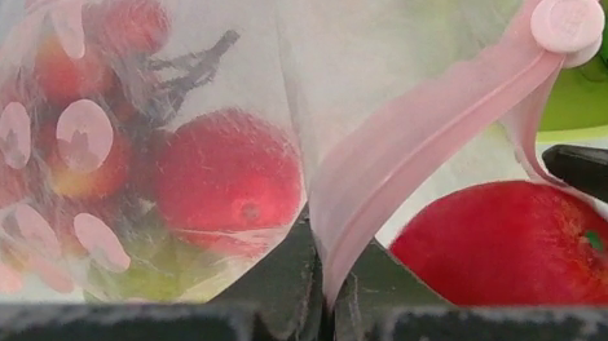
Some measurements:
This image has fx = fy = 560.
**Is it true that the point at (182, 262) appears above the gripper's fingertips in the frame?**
No.

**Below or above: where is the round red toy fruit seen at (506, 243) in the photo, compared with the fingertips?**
The round red toy fruit seen at (506, 243) appears below the fingertips in the photo.

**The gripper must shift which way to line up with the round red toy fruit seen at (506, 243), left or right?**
Right for the round red toy fruit seen at (506, 243).

